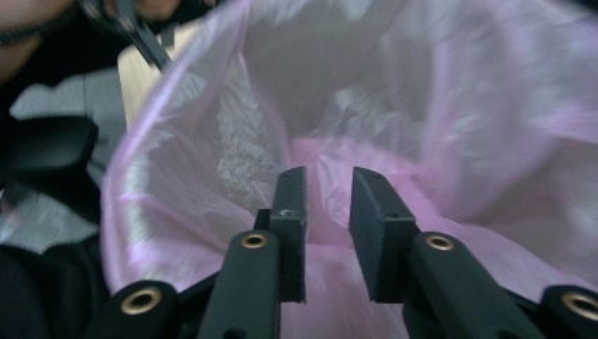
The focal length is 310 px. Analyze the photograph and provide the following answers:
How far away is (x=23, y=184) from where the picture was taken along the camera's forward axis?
0.453m

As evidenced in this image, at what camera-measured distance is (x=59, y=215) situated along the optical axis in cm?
116.8

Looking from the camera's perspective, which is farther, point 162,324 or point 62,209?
point 62,209

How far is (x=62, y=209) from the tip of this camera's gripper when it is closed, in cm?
141.8

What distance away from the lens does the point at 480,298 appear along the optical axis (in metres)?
0.053

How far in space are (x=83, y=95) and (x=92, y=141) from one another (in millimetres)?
1324

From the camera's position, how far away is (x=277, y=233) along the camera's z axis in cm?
7.5

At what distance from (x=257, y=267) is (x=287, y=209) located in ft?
0.066

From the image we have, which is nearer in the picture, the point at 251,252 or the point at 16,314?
the point at 251,252

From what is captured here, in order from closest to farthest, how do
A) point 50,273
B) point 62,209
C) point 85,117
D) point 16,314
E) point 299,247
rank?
point 299,247
point 16,314
point 50,273
point 85,117
point 62,209

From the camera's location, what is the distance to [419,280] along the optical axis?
0.063 meters

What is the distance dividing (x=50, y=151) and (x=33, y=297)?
0.182 meters

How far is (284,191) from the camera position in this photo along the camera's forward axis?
0.090 meters

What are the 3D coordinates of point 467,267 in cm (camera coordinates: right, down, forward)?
(3.4, 1.9, 6.1)

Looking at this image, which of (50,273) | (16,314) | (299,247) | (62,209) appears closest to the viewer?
(299,247)

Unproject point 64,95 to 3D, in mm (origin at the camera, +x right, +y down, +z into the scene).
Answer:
(-1149, -363, 1491)

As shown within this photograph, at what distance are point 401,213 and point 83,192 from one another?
0.593 meters

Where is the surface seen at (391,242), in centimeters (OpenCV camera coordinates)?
(2.3, 1.8, 7.4)

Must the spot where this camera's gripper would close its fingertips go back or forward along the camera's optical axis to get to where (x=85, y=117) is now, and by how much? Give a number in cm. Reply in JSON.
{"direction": "forward", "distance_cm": 32.1}

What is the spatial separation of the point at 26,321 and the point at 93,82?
4.928 feet

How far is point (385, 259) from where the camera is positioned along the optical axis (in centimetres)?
7.6

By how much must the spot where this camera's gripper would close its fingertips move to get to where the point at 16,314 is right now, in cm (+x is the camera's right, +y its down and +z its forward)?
(-30.4, 14.5, 20.7)

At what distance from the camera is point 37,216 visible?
1177mm

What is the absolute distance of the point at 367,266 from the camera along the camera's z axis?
84 millimetres

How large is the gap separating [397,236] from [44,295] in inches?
17.19

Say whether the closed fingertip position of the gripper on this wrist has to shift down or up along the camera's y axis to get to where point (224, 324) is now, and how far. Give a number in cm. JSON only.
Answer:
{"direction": "down", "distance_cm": 1.8}

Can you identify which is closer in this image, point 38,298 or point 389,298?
point 389,298
